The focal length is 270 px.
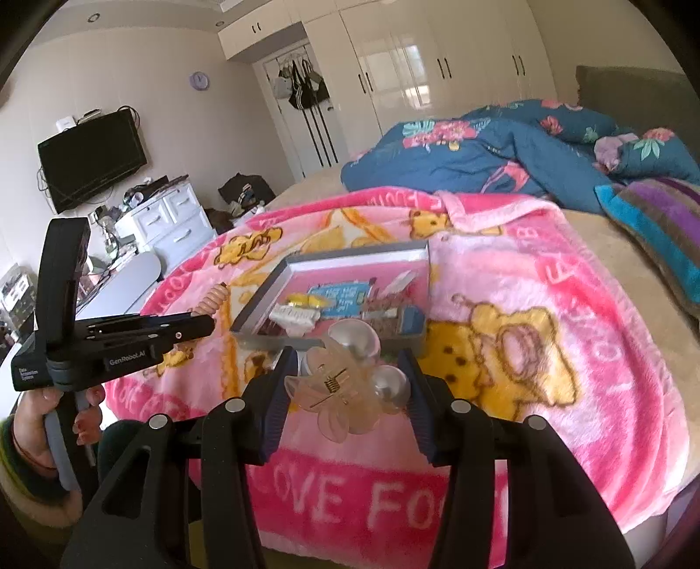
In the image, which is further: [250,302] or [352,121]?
[352,121]

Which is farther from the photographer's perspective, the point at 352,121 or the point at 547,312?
the point at 352,121

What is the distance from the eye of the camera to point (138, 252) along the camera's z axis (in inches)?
48.26

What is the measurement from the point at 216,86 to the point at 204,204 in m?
1.412

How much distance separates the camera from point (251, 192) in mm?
2198

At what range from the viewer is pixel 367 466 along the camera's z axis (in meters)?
0.215

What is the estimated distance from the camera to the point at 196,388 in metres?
0.353

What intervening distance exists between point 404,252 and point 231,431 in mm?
457

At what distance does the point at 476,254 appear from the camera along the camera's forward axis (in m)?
0.415

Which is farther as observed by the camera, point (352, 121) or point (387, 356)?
point (352, 121)

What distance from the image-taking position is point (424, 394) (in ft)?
0.278

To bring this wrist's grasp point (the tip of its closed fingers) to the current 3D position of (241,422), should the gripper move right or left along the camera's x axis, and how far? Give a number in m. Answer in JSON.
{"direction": "left", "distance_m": 0.033}

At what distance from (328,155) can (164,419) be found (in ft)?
11.976

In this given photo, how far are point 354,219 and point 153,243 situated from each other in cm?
128.2

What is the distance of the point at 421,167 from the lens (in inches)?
24.35

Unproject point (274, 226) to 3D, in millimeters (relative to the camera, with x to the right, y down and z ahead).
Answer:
(-228, -190, 801)

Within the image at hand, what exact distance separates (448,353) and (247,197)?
2287 mm

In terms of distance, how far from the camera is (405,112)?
220.4cm

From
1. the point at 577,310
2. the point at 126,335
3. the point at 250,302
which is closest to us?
the point at 126,335

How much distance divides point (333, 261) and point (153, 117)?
7.108 feet

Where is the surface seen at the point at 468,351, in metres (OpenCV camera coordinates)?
(0.144, 0.076, 0.291)

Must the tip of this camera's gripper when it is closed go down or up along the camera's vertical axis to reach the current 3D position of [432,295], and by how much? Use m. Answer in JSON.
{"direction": "up", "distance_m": 0.025}

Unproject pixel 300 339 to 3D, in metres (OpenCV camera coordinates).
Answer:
(-0.063, 0.070, 0.353)

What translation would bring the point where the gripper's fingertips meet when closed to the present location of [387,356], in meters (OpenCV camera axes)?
(0.048, 0.047, 0.190)

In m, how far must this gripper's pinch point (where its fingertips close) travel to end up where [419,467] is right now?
0.160

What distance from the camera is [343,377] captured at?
0.329 feet

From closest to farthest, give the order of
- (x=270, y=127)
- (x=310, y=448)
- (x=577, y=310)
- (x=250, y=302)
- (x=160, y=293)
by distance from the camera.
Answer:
(x=310, y=448)
(x=577, y=310)
(x=250, y=302)
(x=160, y=293)
(x=270, y=127)
